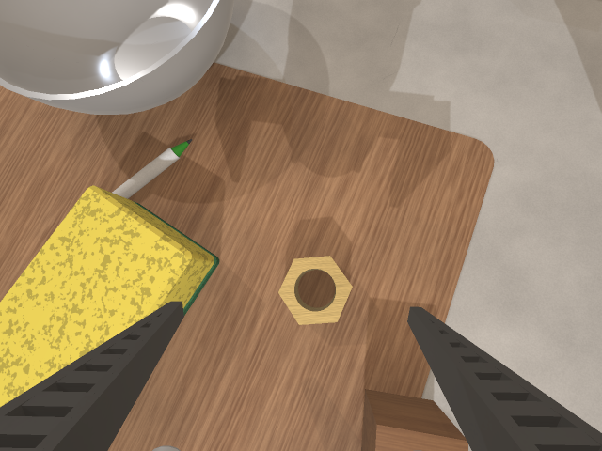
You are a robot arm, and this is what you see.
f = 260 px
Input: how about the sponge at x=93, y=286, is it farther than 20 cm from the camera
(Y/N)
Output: N
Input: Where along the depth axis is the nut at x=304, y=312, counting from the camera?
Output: 12.7 cm
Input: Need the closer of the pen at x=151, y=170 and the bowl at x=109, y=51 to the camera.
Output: The pen
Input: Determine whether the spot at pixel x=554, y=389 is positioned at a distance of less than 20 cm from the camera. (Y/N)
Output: Y
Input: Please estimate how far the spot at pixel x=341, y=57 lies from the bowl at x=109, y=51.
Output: 16.9 cm
